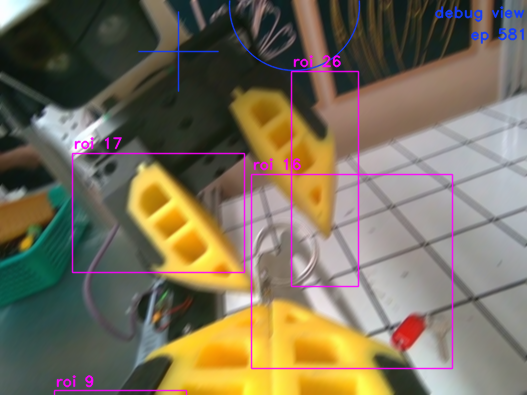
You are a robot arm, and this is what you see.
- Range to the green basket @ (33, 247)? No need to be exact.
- 605 millimeters
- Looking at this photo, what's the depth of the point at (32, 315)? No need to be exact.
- 615 millimeters
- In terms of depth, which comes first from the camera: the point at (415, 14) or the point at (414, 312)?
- The point at (414, 312)
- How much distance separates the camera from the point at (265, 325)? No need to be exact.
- 75 millimeters
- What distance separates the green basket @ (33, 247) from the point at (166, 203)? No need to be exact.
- 620 millimeters
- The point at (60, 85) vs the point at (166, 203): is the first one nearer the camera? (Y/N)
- Y
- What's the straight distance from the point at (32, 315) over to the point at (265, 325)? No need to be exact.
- 723 millimeters
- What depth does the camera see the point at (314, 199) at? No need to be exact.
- 126 millimeters
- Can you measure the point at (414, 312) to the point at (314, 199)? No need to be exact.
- 323 millimeters
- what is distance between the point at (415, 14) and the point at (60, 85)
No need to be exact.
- 747 millimeters
